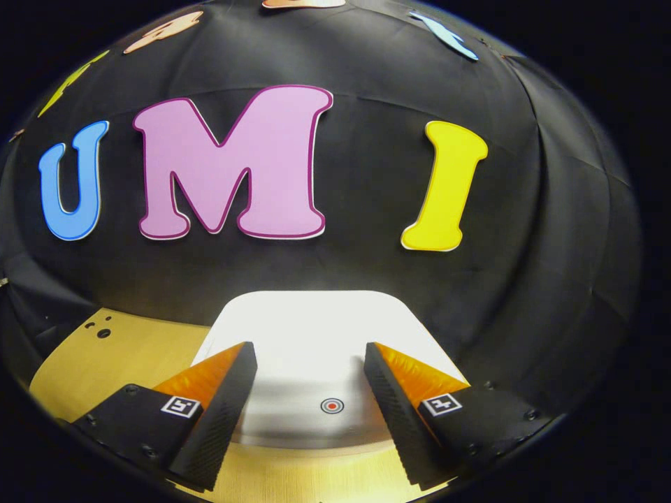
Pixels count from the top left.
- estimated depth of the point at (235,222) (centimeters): 35
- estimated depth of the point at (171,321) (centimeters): 50
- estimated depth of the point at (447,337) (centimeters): 62
